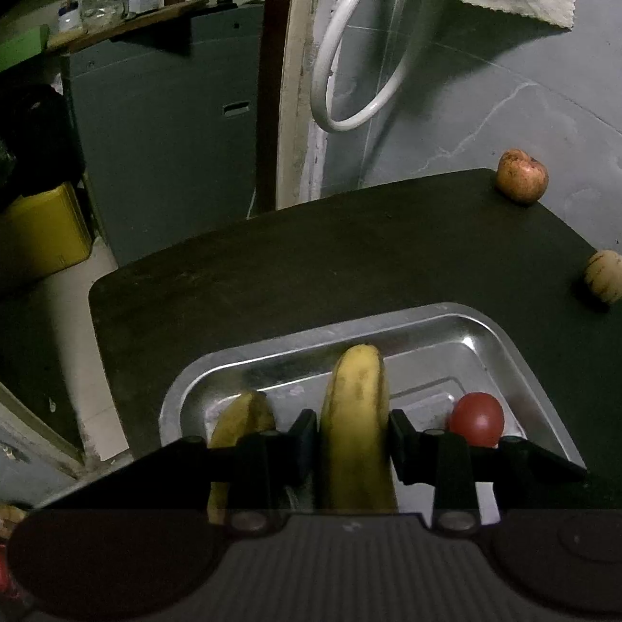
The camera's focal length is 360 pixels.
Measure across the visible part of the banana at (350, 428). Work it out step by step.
Physical span ≈ 2.7 cm
Edges: (319, 428), (386, 428)
Apparent span = 386 - 319 = 67 px
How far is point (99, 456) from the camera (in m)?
0.748
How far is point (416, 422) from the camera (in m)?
0.184
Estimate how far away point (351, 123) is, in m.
0.428
